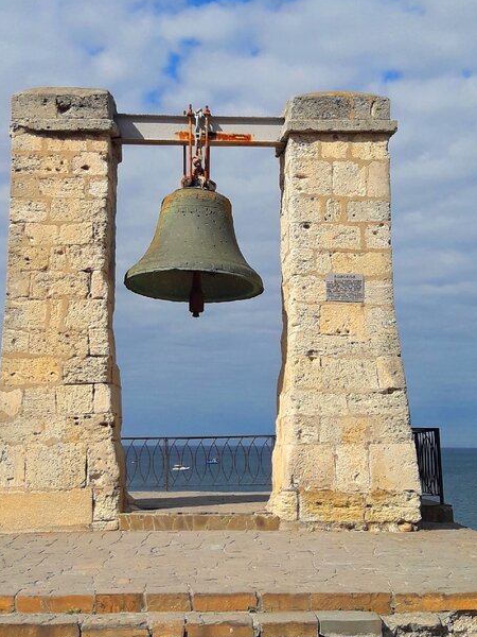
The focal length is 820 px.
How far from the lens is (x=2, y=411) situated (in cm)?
634

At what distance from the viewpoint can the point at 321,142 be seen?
676 cm

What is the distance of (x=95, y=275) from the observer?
653 cm

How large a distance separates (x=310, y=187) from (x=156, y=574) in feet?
11.2

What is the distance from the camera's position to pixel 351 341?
6553 mm

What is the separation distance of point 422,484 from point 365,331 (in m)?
1.81

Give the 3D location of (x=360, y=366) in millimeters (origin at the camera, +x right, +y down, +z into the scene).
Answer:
(954, 368, 6523)

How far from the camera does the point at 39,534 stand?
6112 millimetres

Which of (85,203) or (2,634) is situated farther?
(85,203)

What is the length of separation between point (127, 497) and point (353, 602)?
3.05 m

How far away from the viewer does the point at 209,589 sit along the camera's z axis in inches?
166

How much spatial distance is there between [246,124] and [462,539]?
3684mm

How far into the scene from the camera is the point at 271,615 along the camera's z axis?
4.08 metres

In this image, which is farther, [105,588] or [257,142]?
[257,142]

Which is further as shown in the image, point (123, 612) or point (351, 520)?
point (351, 520)

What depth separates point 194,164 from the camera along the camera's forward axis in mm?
6802

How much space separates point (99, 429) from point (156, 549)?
4.13ft

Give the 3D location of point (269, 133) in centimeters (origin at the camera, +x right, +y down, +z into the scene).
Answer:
(27, -160, 699)

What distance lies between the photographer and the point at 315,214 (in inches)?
263

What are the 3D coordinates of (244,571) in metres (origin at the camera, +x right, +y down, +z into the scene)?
(0.03, 1.40, 4.68)

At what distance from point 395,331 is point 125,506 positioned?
8.45 feet
